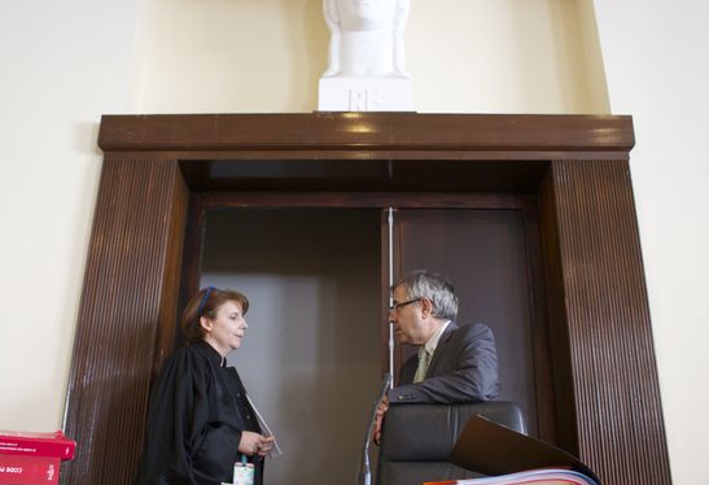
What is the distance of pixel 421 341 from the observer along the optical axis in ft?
10.2

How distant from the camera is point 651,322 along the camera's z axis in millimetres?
3107

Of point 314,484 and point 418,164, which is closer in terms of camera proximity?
point 418,164

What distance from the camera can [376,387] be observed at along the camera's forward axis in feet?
16.2

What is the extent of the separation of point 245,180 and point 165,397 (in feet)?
4.04

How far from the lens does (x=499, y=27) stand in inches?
157

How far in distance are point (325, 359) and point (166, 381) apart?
2.35 metres

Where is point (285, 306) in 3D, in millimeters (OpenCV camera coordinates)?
(-453, 424, 5230)

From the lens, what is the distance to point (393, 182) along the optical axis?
143 inches

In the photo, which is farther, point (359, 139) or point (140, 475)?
point (359, 139)

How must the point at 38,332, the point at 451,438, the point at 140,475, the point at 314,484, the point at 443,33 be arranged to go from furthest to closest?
the point at 314,484 > the point at 443,33 > the point at 38,332 > the point at 140,475 > the point at 451,438

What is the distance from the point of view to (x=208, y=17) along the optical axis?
13.4 ft

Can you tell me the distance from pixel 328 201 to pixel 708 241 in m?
1.67

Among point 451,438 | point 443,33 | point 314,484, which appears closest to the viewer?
point 451,438

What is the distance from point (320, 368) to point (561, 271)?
2.24 m

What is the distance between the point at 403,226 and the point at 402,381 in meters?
0.76

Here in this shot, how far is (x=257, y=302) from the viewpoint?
5.25 m

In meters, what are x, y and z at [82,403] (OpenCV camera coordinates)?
(-1.04, 0.62, 3.05)

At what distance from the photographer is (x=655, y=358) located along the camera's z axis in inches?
120

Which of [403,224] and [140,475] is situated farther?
[403,224]

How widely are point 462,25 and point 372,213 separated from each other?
1687 mm

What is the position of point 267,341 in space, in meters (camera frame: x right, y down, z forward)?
(-0.56, 0.64, 5.14)

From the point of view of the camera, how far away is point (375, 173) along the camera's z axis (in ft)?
11.6
